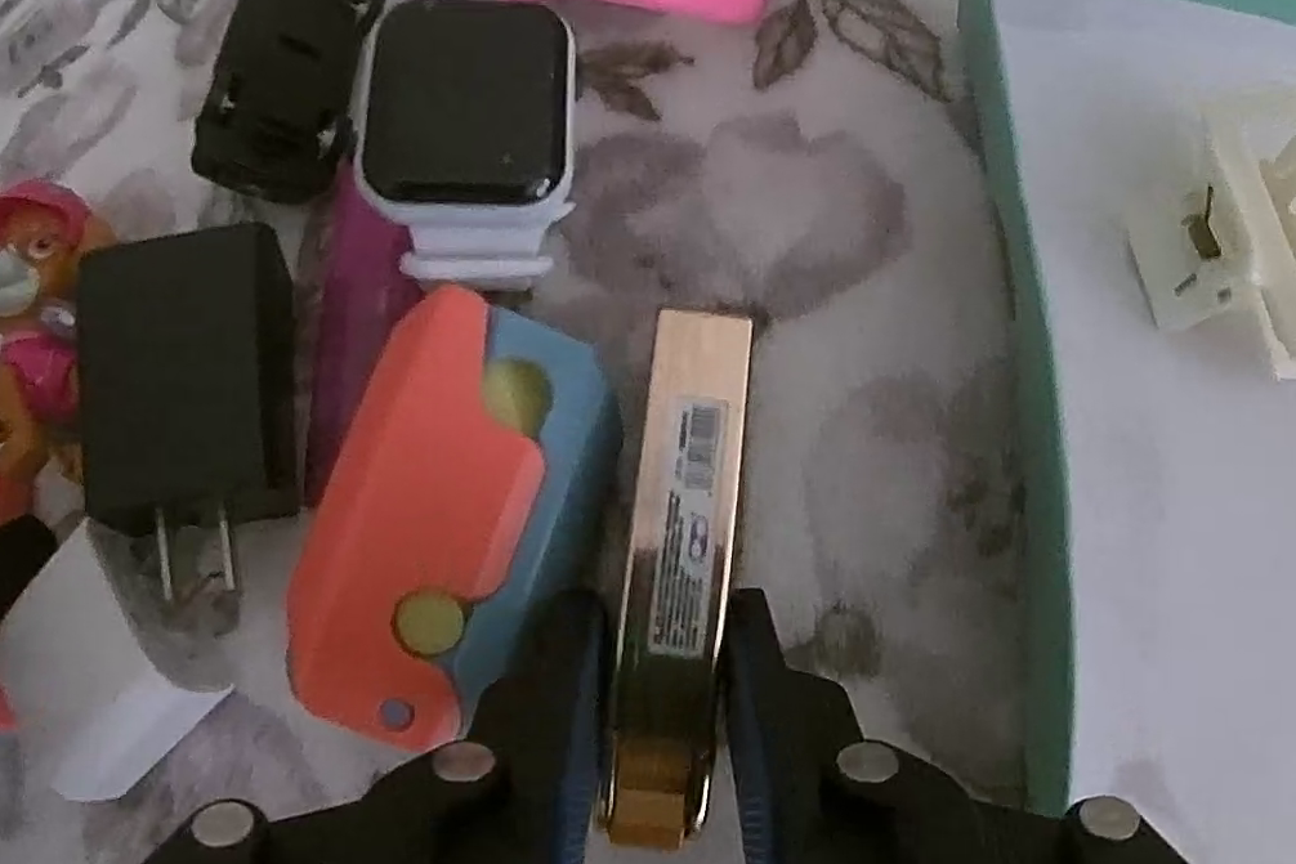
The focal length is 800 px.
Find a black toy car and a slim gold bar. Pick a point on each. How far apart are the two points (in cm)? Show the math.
Black toy car: pixel (282, 65), depth ≈ 14.9 cm
Slim gold bar: pixel (688, 477), depth ≈ 11.6 cm
Gap across the image ≈ 12.1 cm
Depth gap = 14.9 - 11.6 = 3.3 cm
Total distance = √(gap across the image² + depth gap²) = √(12.1² + 3.3²) = 12.5 cm
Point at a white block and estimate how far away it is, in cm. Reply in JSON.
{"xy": [108, 683], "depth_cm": 11.1}
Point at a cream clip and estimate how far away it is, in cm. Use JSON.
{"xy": [1274, 245], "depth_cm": 10.1}
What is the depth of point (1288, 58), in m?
0.136
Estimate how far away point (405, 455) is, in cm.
11.4
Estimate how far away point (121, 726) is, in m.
0.112
